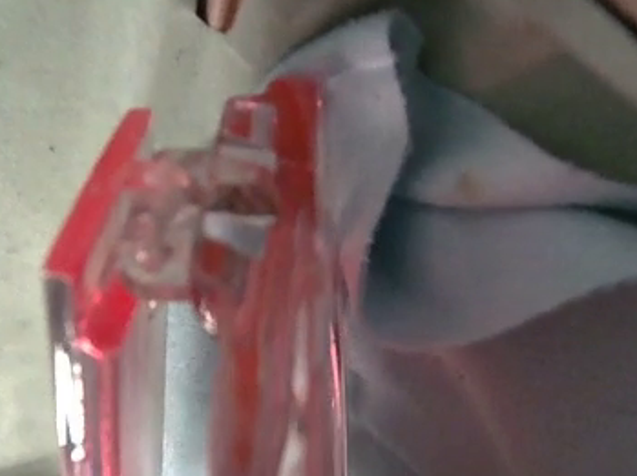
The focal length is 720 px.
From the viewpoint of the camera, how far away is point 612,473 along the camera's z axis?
61mm

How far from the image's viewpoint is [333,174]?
70 mm

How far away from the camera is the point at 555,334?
6.0 cm

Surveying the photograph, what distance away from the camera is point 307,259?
2.77 inches

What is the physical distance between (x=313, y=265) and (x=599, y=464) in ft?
0.105

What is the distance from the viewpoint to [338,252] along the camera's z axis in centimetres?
7.1

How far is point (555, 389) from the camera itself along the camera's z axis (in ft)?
0.206

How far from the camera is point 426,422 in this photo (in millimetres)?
77

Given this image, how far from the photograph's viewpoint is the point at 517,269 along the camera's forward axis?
0.060 m

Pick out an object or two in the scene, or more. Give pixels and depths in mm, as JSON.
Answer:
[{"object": "blue cloth", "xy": [612, 462], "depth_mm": 61}]

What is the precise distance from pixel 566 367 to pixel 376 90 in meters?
0.030

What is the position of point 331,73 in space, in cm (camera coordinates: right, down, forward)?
(0.1, -1.5, 6.8)

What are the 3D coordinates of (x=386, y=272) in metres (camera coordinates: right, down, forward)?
(0.007, 0.004, 0.072)

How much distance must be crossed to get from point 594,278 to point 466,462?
30 mm

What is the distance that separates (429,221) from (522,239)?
1.0 centimetres
